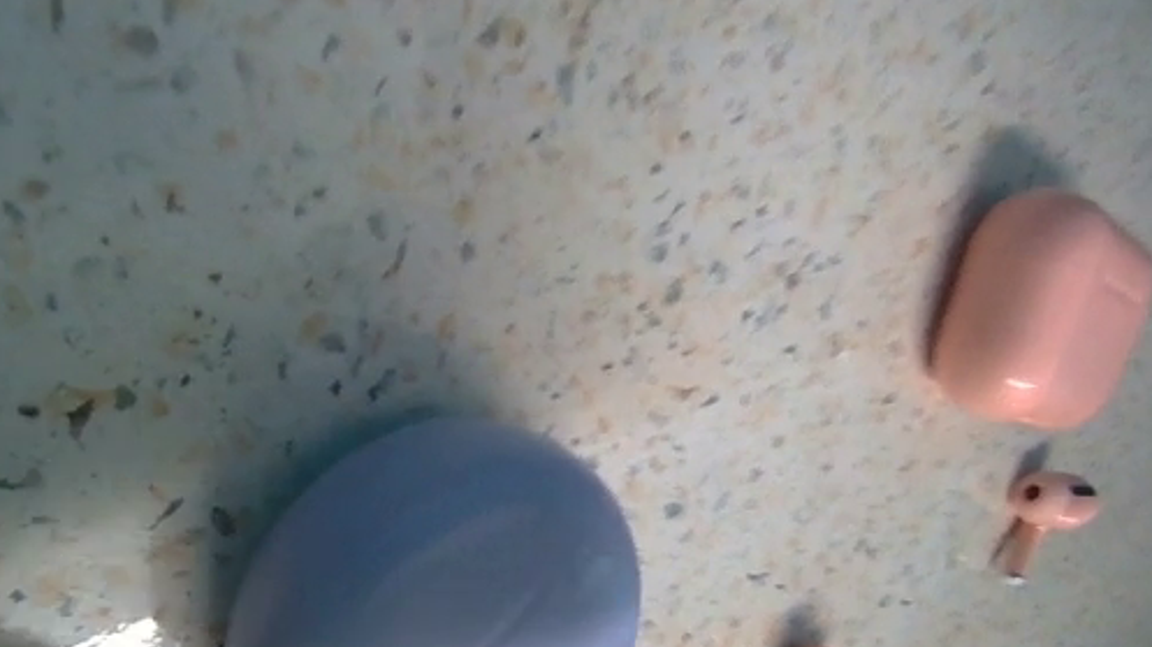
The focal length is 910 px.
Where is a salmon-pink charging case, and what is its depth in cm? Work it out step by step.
Pixel: (1048, 295)
Opposite edges: (1006, 420), (1086, 200)
Size in pixels = √((1086 − 1006)² + (420 − 200)²) = 234 px
Physical size ≈ 4.2 cm
Depth = focal length × physical size ÷ size in pixels = 910 × 4.2 ÷ 234 = 16.3 cm
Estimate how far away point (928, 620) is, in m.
0.224
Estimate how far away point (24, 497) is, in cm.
7.9
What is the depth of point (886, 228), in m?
0.155
